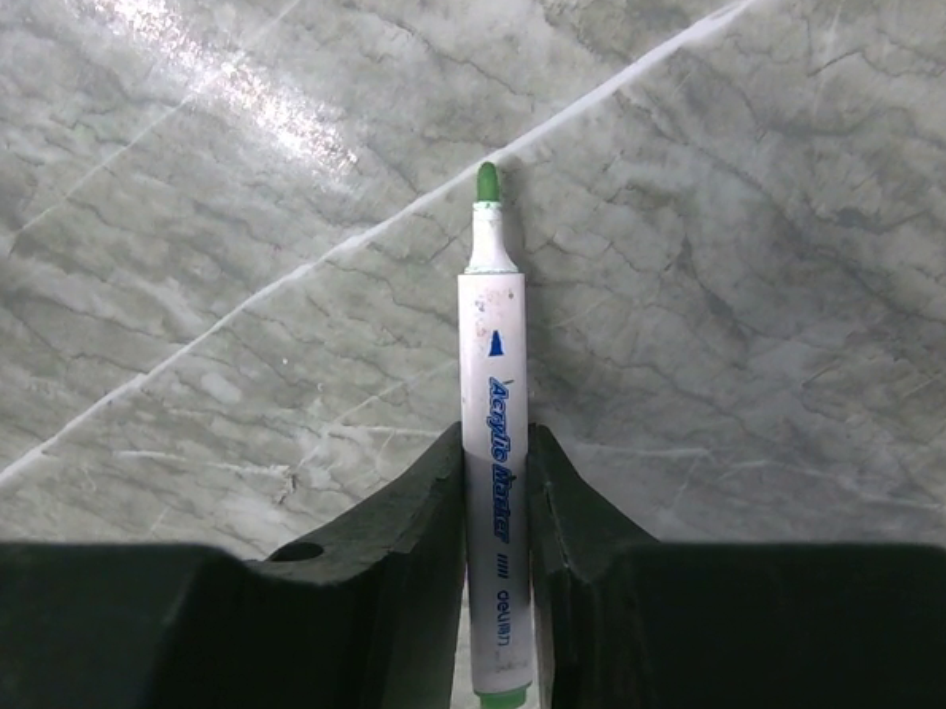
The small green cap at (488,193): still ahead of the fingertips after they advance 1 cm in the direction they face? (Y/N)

Y

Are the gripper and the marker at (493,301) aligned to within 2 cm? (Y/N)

N

